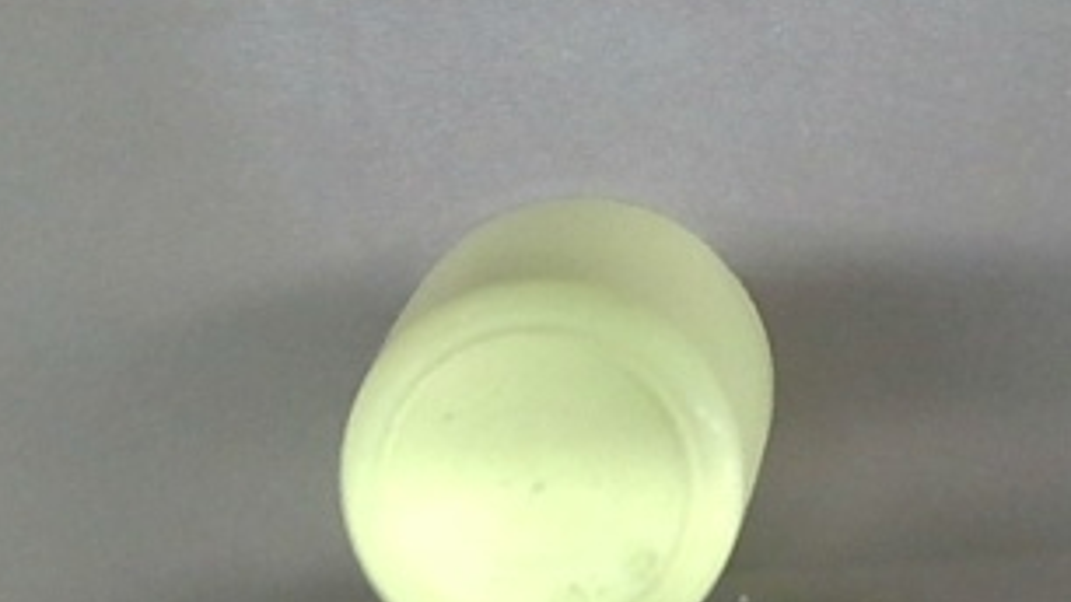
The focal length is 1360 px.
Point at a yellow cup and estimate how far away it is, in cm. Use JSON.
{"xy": [554, 432], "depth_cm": 18.6}
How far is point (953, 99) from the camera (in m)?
0.26
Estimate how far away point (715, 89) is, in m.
0.26
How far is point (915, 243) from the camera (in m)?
0.26
